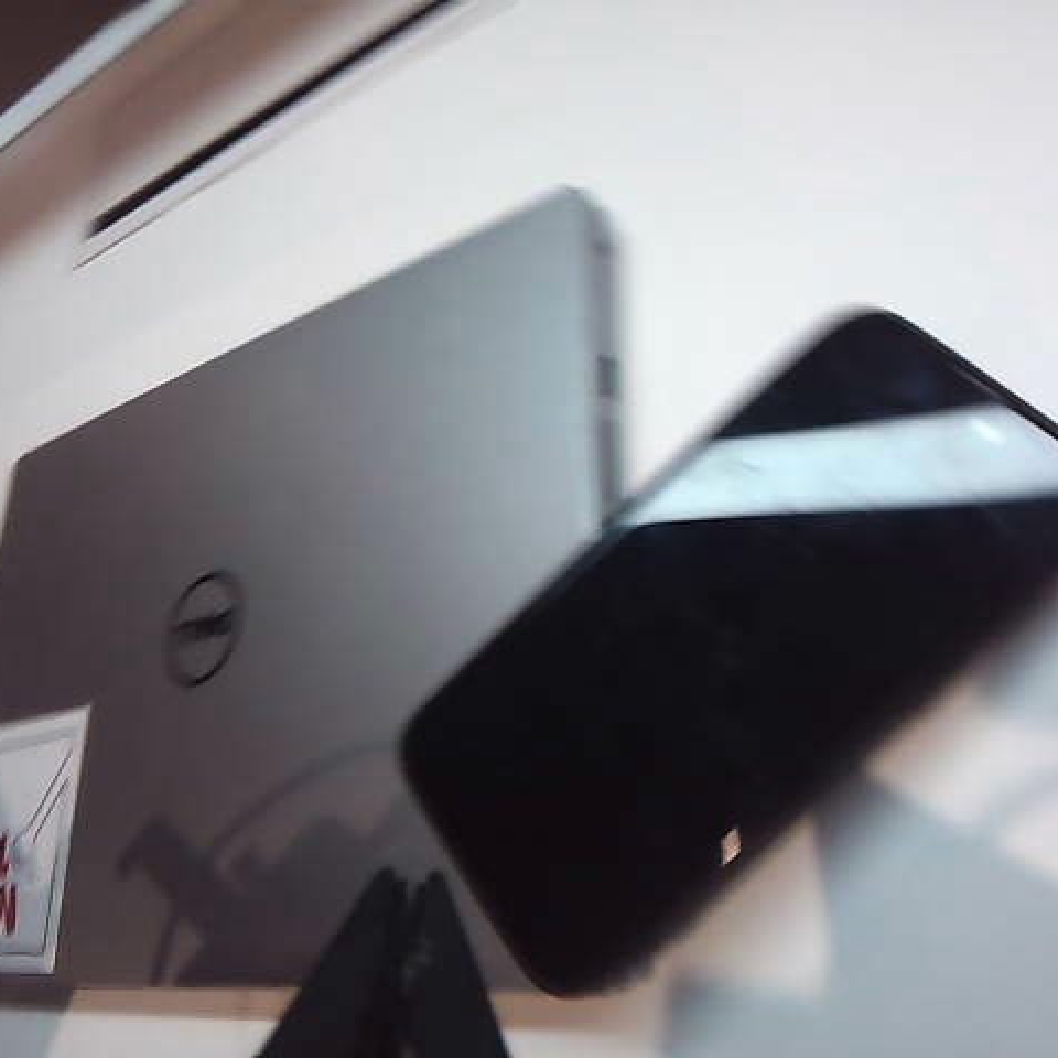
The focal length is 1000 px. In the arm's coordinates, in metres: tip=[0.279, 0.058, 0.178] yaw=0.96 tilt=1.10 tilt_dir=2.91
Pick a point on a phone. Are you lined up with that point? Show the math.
Phone: pixel (759, 640)
Going straight down, the gripper lands at: (904, 960)
Offset right in the picture ≈ -0.015 m
Offset up in the picture ≈ 0.064 m
Picture right, in the arm's axes = (cos(yaw), sin(yaw)) = (cos(0.96), sin(0.96)) = (0.574, 0.819)
Picture up, in the arm's axes = (-sin(yaw), cos(yaw)) = (-0.819, 0.574)
Move = offset right * picture right + offset up * picture up = -0.015 * (0.574, 0.819) + 0.064 * (-0.819, 0.574) = (-0.061, 0.024) m
Goal = tip + move = (0.279, 0.058) + (-0.061, 0.024) = (0.218, 0.082) m
Distance to move = sqrt((-0.061)^2 + 0.024^2) = 0.066 m
Lined up (within 0.02 m)? 0.066 >= 0.02, so no
